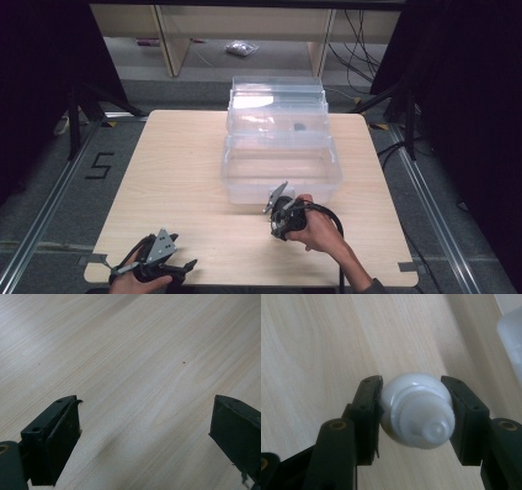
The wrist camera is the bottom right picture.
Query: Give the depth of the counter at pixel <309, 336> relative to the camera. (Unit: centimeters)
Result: About 15.1 cm
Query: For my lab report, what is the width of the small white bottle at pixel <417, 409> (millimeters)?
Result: About 27 mm
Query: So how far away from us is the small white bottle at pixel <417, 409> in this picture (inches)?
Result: About 2.9 in
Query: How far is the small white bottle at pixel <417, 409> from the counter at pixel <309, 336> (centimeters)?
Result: About 11.3 cm
